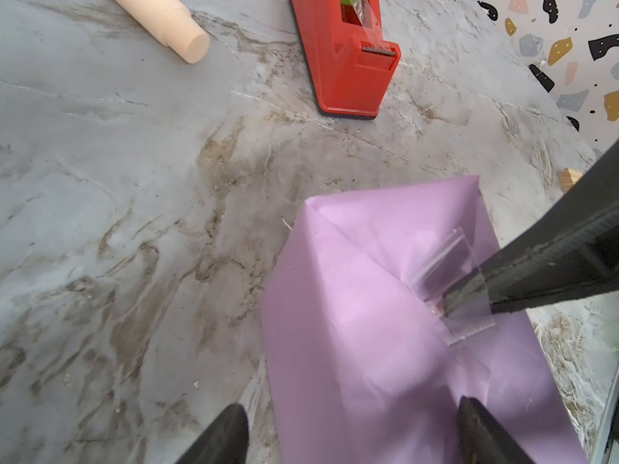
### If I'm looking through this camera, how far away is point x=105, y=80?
0.241 meters

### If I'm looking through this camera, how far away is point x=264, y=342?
0.198 meters

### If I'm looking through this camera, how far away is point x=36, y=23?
0.242 meters

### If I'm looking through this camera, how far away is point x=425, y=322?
0.090 meters

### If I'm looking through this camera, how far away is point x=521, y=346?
0.097 meters

